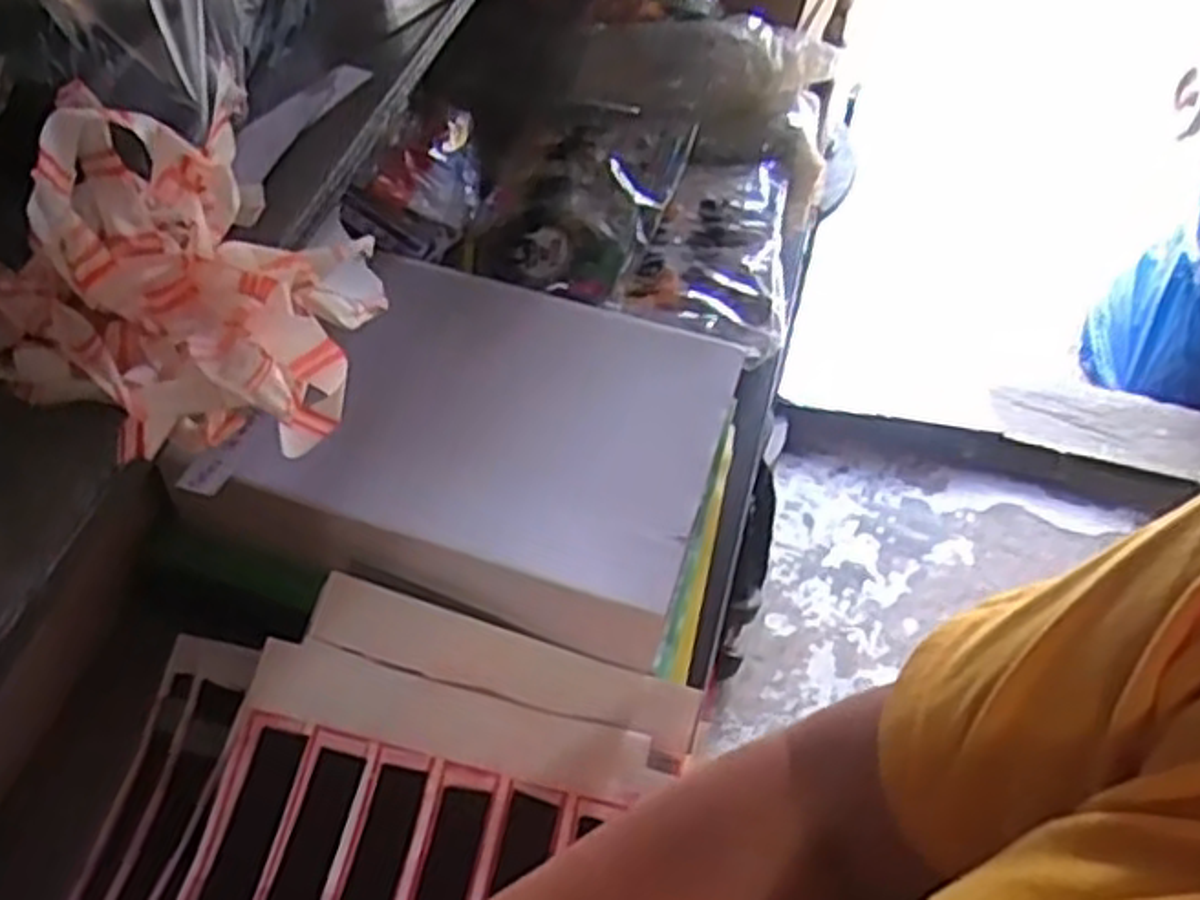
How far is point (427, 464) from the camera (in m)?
0.60
